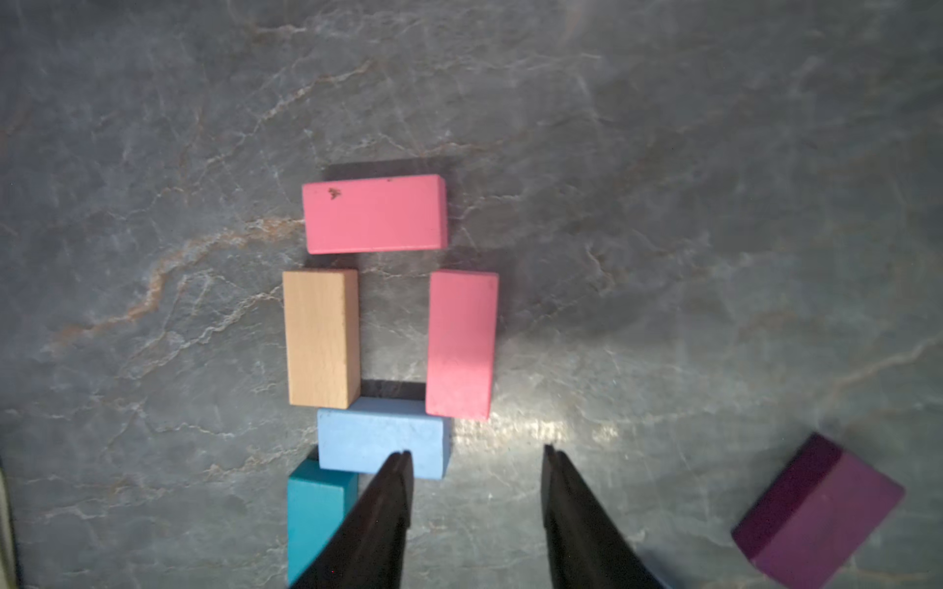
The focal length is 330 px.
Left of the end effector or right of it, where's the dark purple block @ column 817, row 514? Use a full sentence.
To line up with the dark purple block @ column 817, row 514, the gripper must shift right.
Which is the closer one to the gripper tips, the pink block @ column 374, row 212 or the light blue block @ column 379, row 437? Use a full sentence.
Of the pink block @ column 374, row 212 and the light blue block @ column 379, row 437, the one closer to the gripper's fingertips is the light blue block.
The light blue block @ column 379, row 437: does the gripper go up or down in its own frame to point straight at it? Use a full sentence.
In the end effector's frame, pointing straight at the light blue block @ column 379, row 437 requires the gripper to move down.
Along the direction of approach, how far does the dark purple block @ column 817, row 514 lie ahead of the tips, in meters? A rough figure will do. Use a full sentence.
Counting only the direction the gripper points, the dark purple block @ column 817, row 514 is ahead of the jaw tips by 0.02m.
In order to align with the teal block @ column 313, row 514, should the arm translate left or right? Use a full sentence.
The teal block @ column 313, row 514 is positioned to the gripper's left.
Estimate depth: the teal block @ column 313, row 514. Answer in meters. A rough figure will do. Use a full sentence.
From where the picture was taken, the teal block @ column 313, row 514 is about 0.16m away.
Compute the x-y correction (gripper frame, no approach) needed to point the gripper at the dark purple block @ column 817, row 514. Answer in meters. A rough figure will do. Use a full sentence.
Aligning the claw with the dark purple block @ column 817, row 514 in the gripper's own frame takes 0.14m to the right and 0.05m down.
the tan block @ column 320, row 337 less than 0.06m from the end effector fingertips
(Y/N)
N
